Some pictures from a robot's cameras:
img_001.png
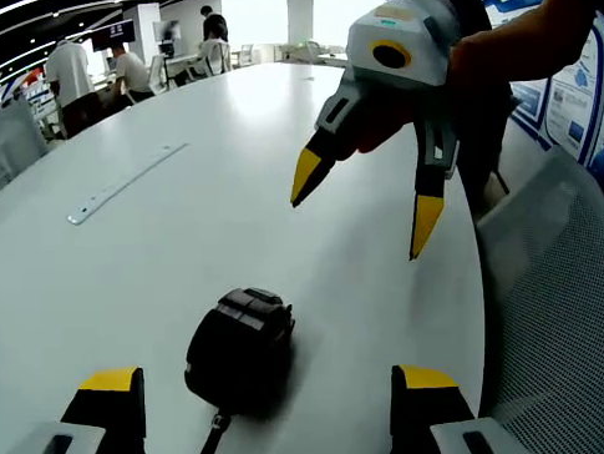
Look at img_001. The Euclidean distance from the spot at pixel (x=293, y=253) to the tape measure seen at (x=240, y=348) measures 16.4 cm.
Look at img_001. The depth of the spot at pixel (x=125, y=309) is 22.0 cm.
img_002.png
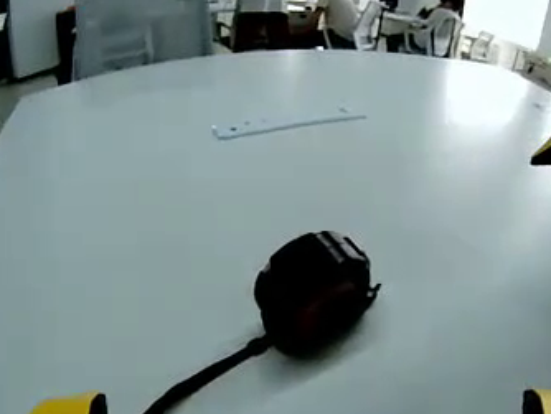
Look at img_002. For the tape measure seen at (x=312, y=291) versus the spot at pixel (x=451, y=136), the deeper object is the spot at pixel (x=451, y=136).
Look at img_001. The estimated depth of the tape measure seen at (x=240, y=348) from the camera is 13.7 cm.
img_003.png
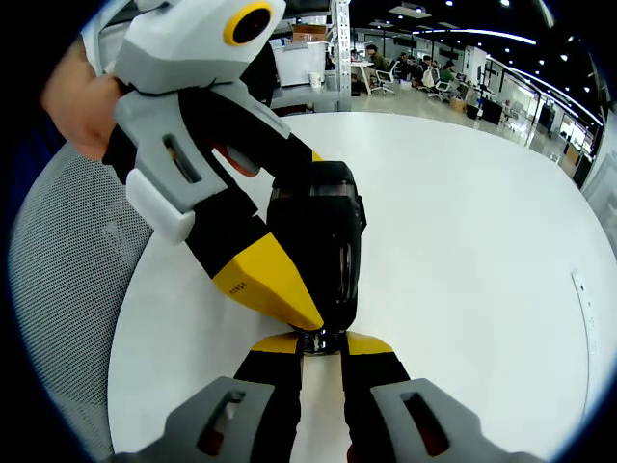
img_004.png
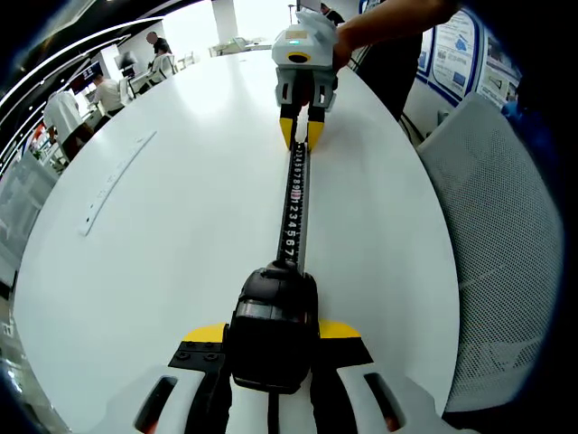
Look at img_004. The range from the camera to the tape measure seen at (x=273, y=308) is 8.4 cm.
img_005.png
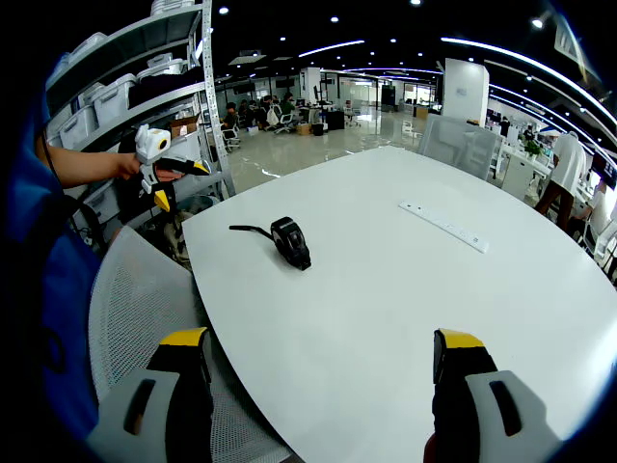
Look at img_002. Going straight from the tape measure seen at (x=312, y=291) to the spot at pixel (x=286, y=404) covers 8.4 cm.
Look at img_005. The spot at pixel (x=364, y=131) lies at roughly 461.0 cm from the camera.
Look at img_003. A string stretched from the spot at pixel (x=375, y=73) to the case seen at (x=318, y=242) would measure 472.0 cm.
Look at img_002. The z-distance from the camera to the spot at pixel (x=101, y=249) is 33.2 cm.
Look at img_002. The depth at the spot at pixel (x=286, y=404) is 21.6 cm.
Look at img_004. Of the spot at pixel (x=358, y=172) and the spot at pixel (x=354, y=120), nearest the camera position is the spot at pixel (x=358, y=172).
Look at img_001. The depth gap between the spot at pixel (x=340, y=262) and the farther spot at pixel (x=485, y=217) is 6.8 cm.
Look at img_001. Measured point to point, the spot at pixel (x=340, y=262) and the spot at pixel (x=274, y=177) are 19.2 cm apart.
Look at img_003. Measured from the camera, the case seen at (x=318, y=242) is 8.7 cm away.
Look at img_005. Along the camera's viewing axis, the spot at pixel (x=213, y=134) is 91.1 cm out.
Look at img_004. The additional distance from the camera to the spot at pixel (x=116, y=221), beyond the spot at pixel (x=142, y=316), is 6.9 cm.
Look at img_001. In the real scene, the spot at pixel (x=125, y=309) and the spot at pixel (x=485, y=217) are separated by 51.0 cm, point to point.
